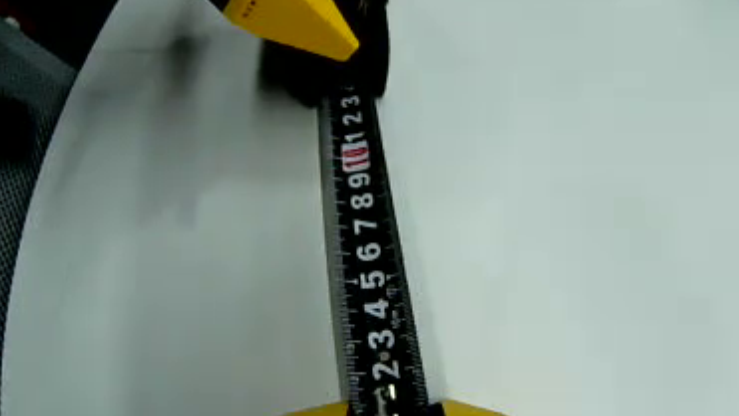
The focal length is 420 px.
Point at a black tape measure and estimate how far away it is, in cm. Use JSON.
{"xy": [379, 353], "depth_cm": 11.3}
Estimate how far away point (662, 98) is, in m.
0.186
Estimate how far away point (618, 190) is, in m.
0.162
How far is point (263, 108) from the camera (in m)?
0.201
